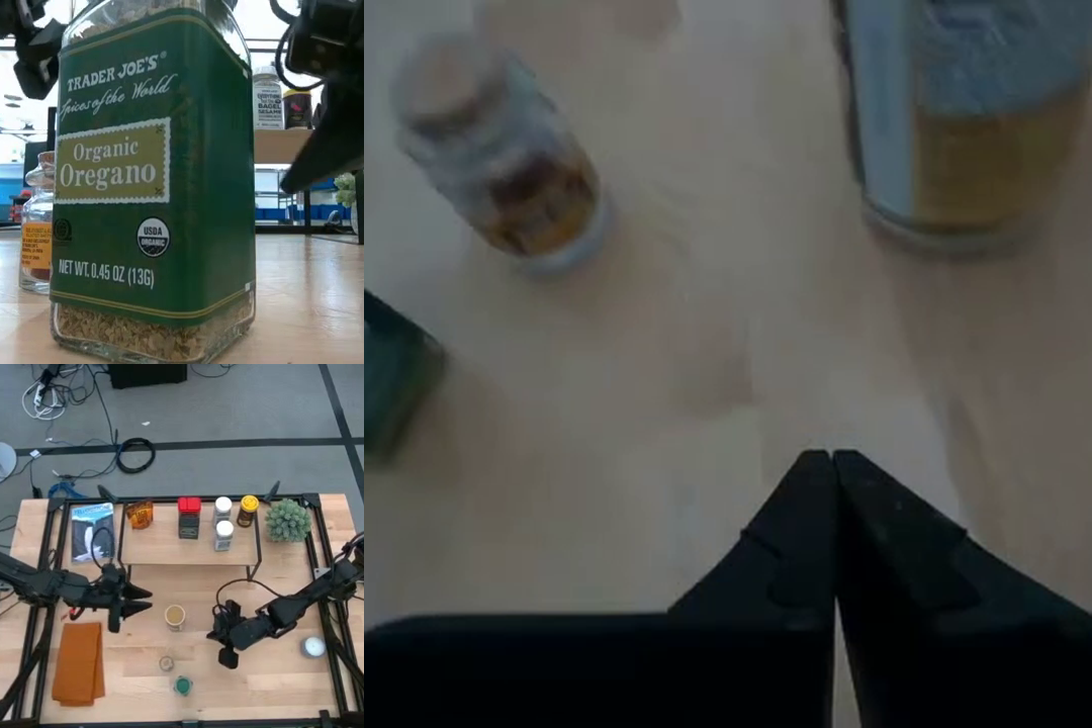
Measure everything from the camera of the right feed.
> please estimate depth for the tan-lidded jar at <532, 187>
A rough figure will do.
18 cm
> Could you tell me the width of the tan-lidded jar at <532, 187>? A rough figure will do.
4 cm
